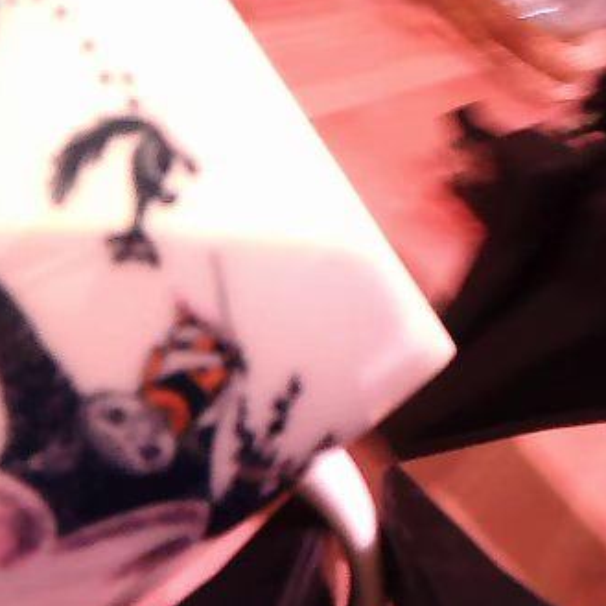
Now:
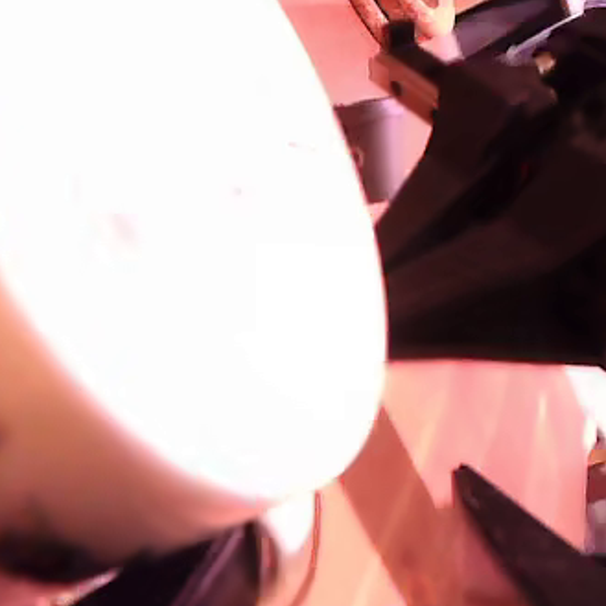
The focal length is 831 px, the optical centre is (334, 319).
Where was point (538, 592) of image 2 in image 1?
on the gripper
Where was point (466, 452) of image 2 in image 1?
out of view
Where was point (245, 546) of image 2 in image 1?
on the gripper
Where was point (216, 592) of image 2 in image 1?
on the gripper
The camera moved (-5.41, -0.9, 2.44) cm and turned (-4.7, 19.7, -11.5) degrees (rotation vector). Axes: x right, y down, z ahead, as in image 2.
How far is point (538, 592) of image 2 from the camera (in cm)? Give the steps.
Same point in image 1: it moves with the camera, so can't triangulate
Depth by eye ~ 9.2 cm
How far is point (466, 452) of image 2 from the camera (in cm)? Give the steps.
Same point in image 1: out of view, so can't triangulate
Depth by eye ~ 38.0 cm
